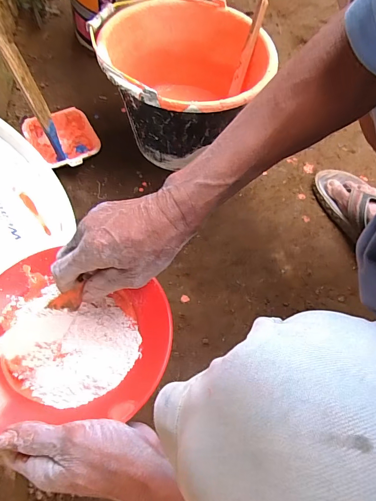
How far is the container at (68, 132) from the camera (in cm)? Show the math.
Opposite edges: (52, 113), (81, 163)
Physical size ≈ 11.4 cm
Size in the image = √((81 - 52)² + (163 - 113)²) = 58 px
Focal length ≈ 360 px
Depth = focal length × physical size / size in the image = 360 × 11.4 / 58 = 70.8 cm
